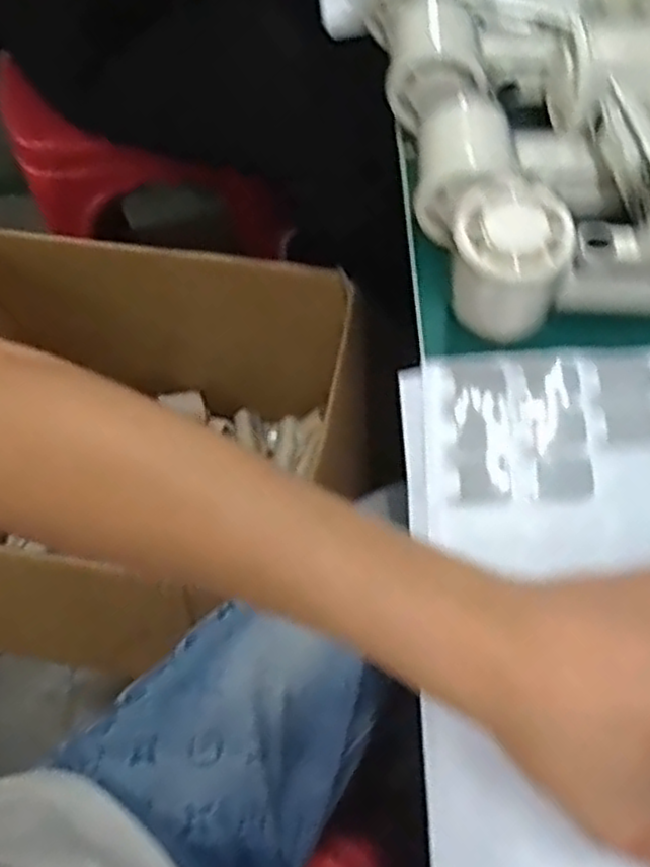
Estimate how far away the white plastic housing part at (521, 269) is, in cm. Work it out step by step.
Opposite edges: (511, 174), (511, 344)
Real span: about 8.6 cm
Apparent span = 344 - 174 = 170 px
Focal length: about 750 px
Depth = focal length * real span / apparent span = 750 * 8.6 / 170 = 37.9 cm
